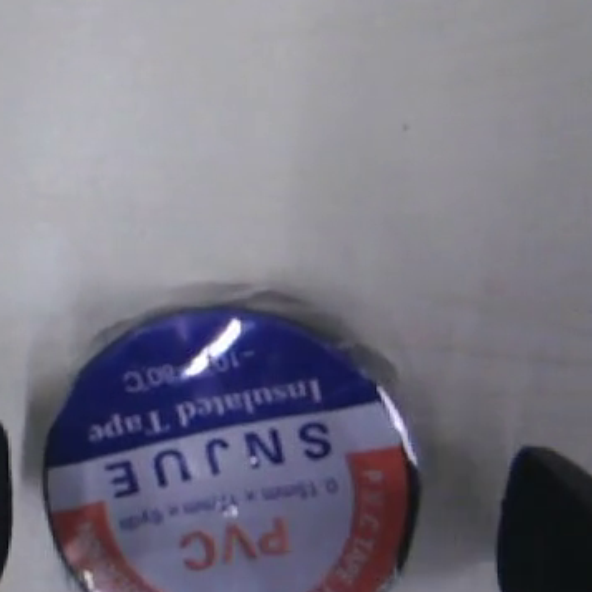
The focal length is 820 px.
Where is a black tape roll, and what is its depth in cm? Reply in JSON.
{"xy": [229, 491], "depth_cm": 11.2}
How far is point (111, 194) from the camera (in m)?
0.125
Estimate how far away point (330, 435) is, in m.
0.108
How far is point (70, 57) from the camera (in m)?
0.122
